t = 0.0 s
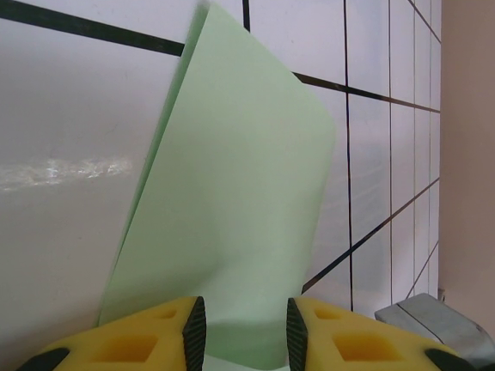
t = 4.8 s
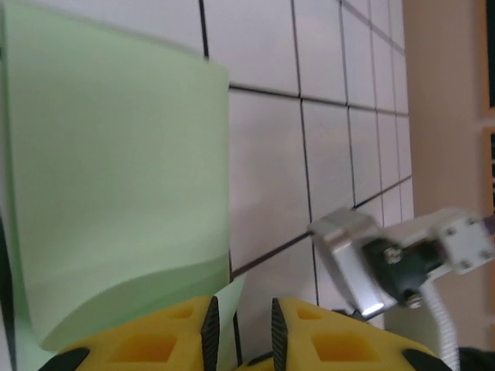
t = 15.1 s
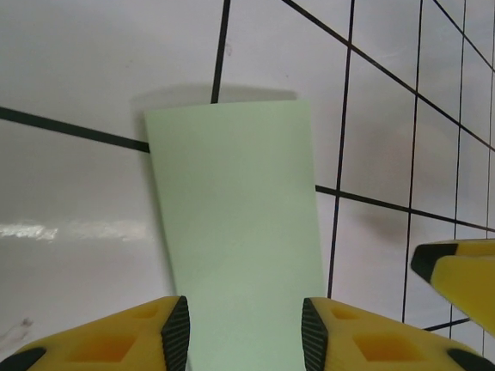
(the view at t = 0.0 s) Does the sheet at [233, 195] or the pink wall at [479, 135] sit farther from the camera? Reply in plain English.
The pink wall, by depth.
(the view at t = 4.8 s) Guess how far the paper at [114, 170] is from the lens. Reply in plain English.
Roughly 5.0 in from the viewpoint.
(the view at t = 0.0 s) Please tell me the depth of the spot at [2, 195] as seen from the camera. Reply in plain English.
Roughly 2.5 in from the viewpoint.
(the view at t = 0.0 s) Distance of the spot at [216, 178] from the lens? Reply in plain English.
About 4.4 in.
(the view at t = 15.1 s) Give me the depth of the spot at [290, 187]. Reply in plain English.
Its depth is about 7.4 in.
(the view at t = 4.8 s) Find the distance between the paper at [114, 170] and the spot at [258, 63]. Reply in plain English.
Roughly 4.7 in.
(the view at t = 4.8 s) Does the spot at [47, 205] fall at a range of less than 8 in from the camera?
yep
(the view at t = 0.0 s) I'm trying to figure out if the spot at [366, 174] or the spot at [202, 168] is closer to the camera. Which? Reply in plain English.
The spot at [202, 168] is the nearer one.
